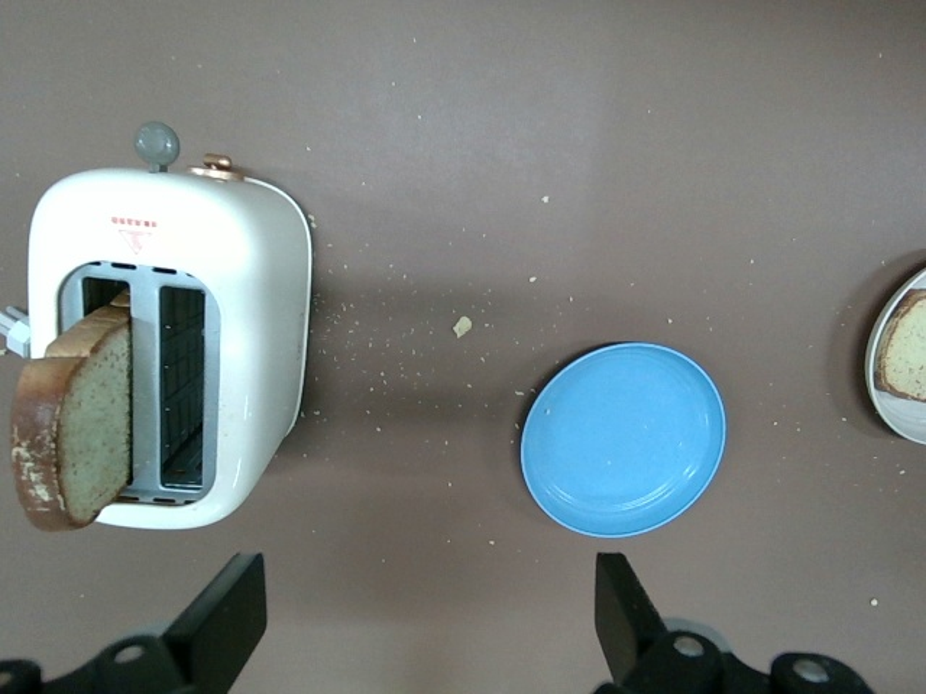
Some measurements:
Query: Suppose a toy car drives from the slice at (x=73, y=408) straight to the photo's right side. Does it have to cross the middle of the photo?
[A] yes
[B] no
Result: [A]
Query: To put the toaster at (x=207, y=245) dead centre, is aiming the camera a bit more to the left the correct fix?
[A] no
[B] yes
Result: [B]
